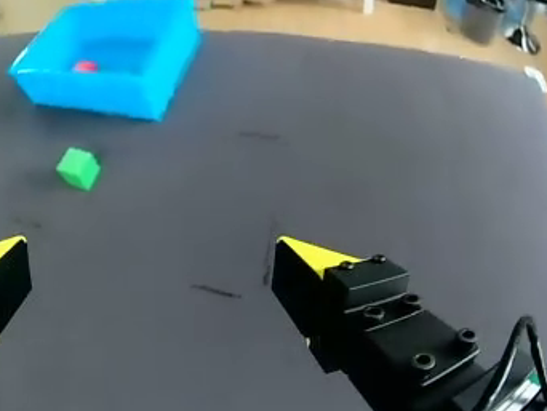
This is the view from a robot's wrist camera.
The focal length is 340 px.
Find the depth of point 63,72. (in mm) 306 mm
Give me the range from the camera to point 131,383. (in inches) 9.3 in
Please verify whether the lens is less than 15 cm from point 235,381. nope
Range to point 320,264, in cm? 10.1 cm
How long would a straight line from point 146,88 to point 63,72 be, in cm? 11.0 cm
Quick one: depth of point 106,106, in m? 0.353 m
